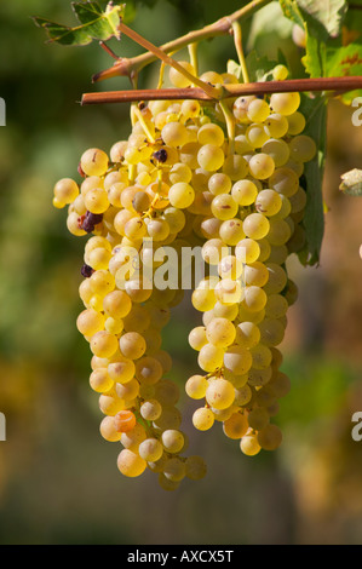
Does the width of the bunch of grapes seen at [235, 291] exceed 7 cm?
Yes.
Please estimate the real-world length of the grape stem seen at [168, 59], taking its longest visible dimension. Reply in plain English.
Around 5.7 cm long.
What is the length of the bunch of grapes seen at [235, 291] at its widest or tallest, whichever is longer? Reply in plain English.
My estimate is 20.0 cm.
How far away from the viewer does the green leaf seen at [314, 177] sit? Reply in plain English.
Somewhere near 54.6 cm.
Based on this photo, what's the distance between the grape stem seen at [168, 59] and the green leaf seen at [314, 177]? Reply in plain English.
Around 10.8 cm, point to point.
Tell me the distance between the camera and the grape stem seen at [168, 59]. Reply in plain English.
That's 48.5 cm.
